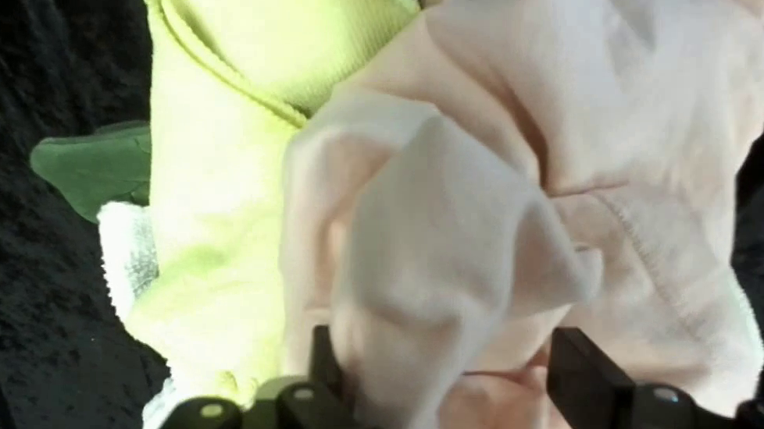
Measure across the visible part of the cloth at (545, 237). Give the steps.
Actual size ≈ 14.0 cm
Opposite edges: (285, 233), (731, 240)
Size in pixels = sqrt((731 - 285)^2 + (240 - 233)^2) = 446 px
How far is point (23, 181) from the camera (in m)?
0.300
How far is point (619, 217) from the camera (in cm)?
16.8
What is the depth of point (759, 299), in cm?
26.8
